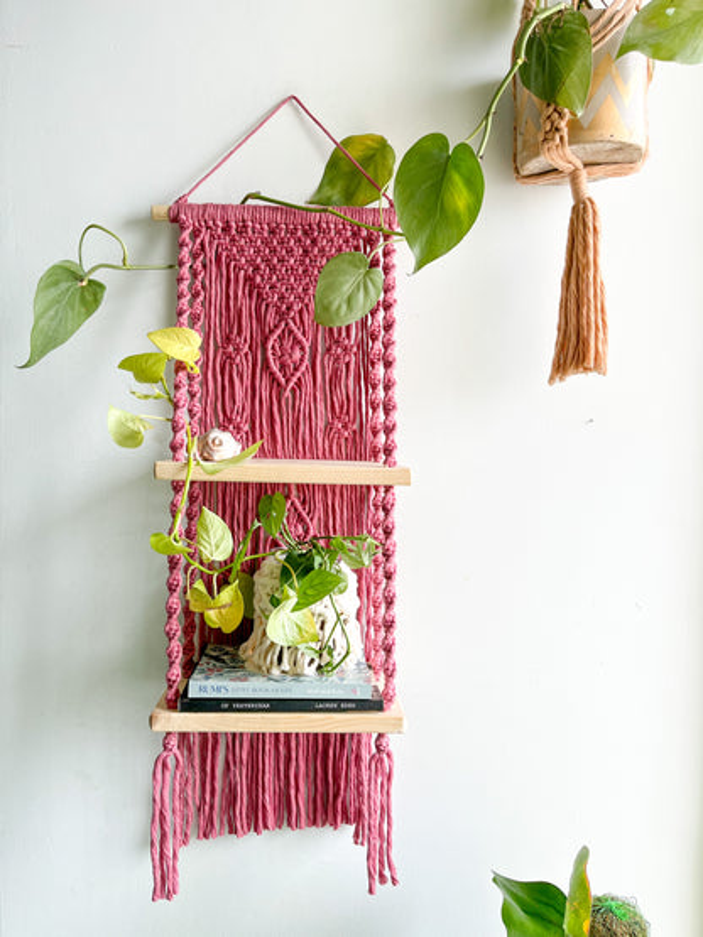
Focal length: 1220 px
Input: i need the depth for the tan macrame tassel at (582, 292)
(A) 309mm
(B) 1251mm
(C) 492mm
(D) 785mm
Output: B
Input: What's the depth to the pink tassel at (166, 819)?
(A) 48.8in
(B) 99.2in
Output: A
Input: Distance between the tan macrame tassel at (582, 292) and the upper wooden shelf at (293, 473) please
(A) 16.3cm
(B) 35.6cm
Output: B
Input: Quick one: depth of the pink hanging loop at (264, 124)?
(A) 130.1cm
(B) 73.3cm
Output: A
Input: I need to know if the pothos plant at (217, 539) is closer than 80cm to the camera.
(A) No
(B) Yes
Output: A
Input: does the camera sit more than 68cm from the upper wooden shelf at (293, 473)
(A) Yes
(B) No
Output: A
